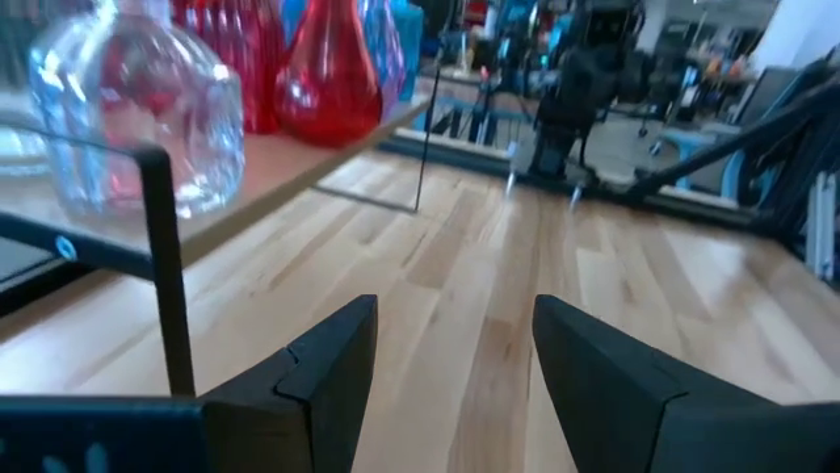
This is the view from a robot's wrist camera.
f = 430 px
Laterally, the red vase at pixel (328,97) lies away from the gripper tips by 6 centimeters to the left.
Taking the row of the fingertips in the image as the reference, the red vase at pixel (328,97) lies above it.
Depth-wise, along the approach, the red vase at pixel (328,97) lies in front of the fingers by 16 centimeters.
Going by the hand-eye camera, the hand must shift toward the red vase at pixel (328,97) up.
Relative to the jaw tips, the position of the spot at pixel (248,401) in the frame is lower.
